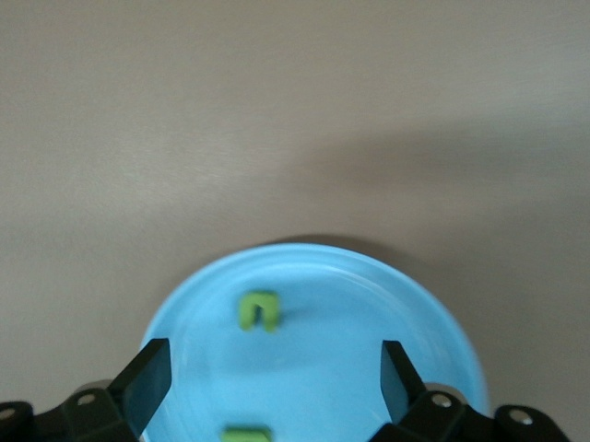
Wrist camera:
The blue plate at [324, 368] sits 8.6 in from the camera.
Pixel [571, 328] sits 8.2 in from the camera.
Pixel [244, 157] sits 8.2 in from the camera.
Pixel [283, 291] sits 8.4 in from the camera.
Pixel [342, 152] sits 8.0 in from the camera.
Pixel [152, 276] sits 8.8 in from the camera.
